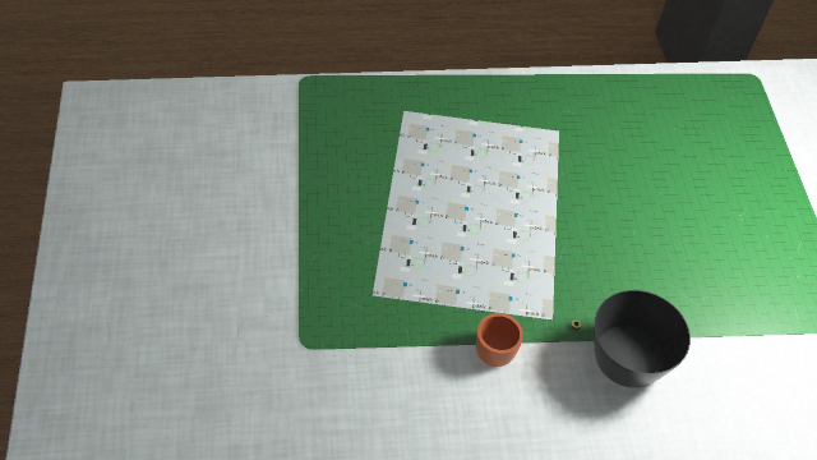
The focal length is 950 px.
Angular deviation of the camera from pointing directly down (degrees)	37°
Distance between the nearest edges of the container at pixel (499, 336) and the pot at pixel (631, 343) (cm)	7.6 cm
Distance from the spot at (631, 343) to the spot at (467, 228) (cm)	23.9 cm
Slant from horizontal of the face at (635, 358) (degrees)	0°
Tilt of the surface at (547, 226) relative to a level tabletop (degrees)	0°
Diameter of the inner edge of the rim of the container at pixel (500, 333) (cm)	4.3 cm
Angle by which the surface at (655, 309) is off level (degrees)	78°
